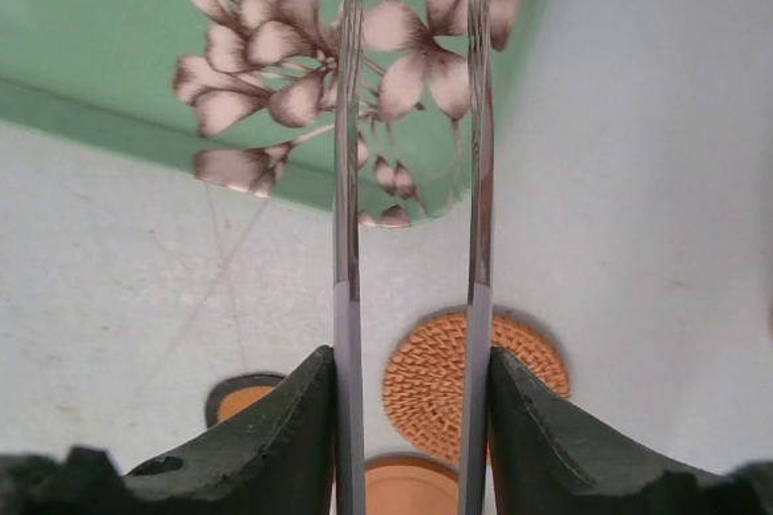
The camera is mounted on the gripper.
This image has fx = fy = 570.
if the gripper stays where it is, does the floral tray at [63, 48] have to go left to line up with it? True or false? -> false
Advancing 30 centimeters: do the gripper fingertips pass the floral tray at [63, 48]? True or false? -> true
